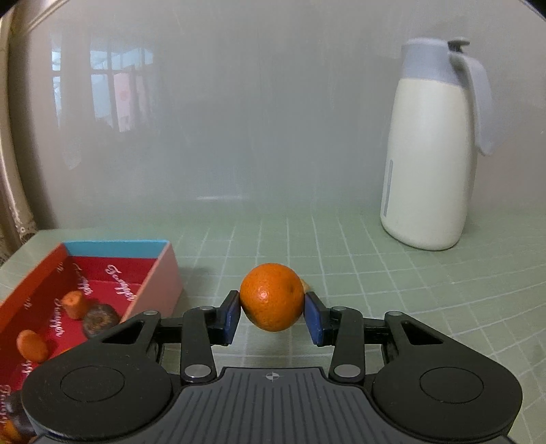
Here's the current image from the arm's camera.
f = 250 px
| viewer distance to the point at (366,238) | 32 cm |
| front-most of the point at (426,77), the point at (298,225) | the point at (426,77) |
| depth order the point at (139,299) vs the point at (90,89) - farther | the point at (90,89) |
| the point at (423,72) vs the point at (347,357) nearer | the point at (347,357) |
